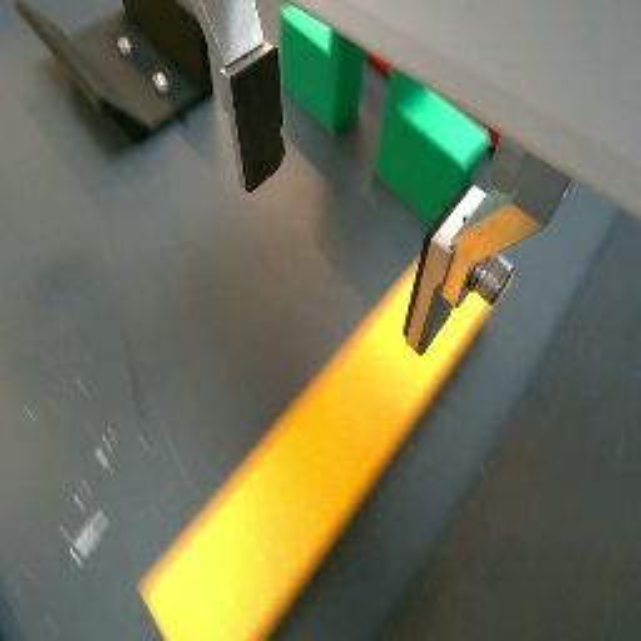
What's the 3D distance the spot at pixel <31, 204> to the spot at pixel <612, 224>? I need it in inches. A rough figure will do.
Roughly 16 inches.
What's the 3D distance the spot at pixel <194, 622> to the spot at pixel <334, 181>? I need it in inches. A rough figure will do.
Roughly 9 inches.
What's the 3D distance the spot at pixel <221, 444> to the spot at pixel <504, 111>? I need it in inches. A rough figure will do.
Roughly 7 inches.
What's the camera's distance to the spot at pixel <334, 181>? I need it in inches. A rough figure will do.
Roughly 11 inches.
Which is the closer of the two, the spot at pixel <194, 622> or the spot at pixel <376, 106>?
The spot at pixel <194, 622>.
I'd like the distance from the camera to the spot at pixel <612, 224>. I need it in inches. A rough figure will do.
Roughly 11 inches.
So how far away from us is the spot at pixel <31, 204> in this picture? I need it in inches. A rough figure will do.
Roughly 10 inches.
